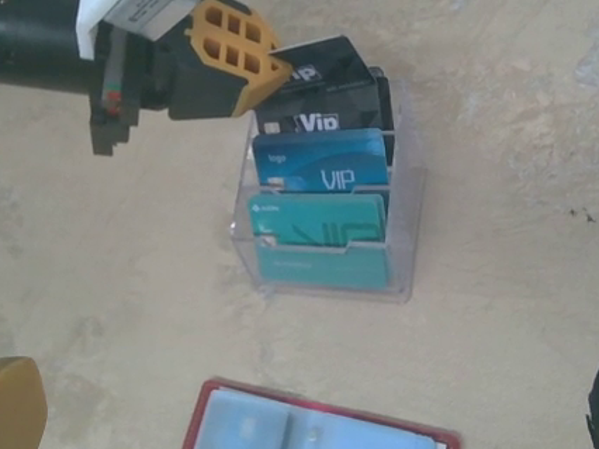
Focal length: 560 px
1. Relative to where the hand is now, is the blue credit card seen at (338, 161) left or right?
My answer: right.
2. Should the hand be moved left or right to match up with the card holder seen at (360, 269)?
It's right for the card holder seen at (360, 269).
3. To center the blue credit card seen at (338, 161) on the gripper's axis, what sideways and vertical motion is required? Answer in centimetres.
Move 1.1 cm to the right and 6.4 cm down.
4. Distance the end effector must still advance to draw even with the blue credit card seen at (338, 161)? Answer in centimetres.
Estimated 23.5 cm.
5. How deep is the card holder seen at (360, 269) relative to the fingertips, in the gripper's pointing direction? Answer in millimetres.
Close to 202 mm.
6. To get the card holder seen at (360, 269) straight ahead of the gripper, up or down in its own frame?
In the gripper's own frame, the vertical direction toward the card holder seen at (360, 269) is down.
